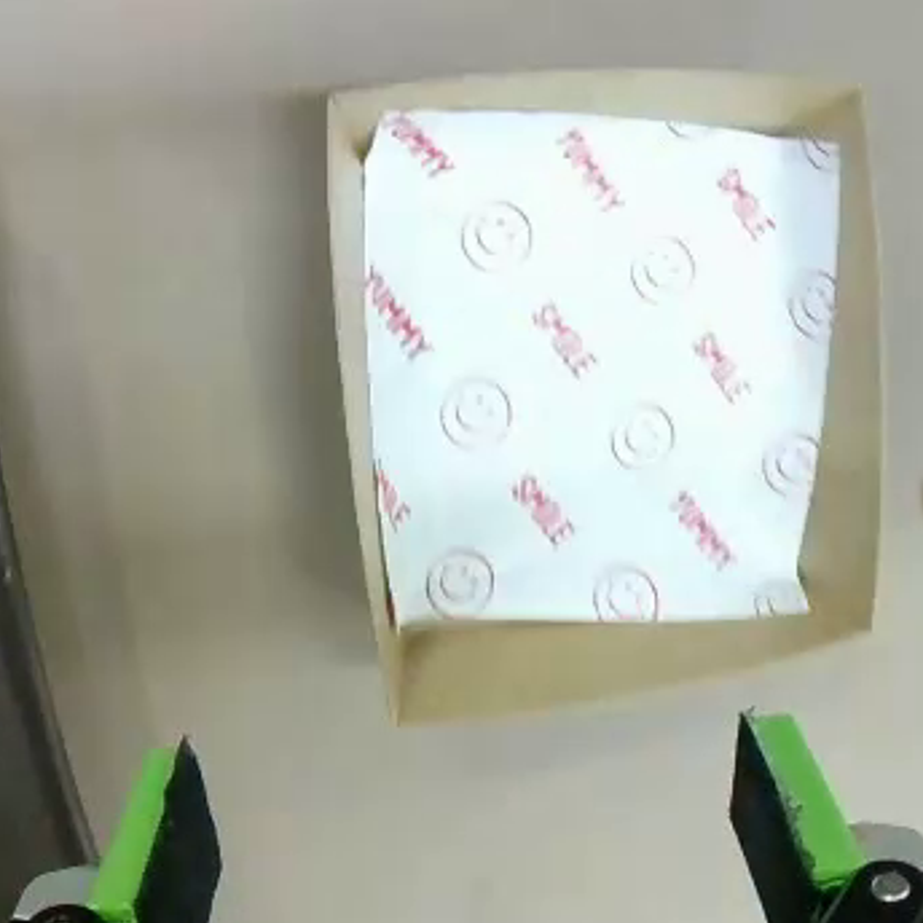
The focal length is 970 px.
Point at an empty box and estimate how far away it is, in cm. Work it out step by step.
Location: (602, 387)
Edge pixels: (588, 73), (642, 691)
Apparent size = sqrt((642 - 588)^2 + (691 - 73)^2) = 620 px
Physical size: about 14.9 cm
Distance from the camera = focal length * physical size / apparent size = 970 * 14.9 / 620 = 23.3 cm
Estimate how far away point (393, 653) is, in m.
0.23
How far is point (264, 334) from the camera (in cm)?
23.1
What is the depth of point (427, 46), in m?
0.23
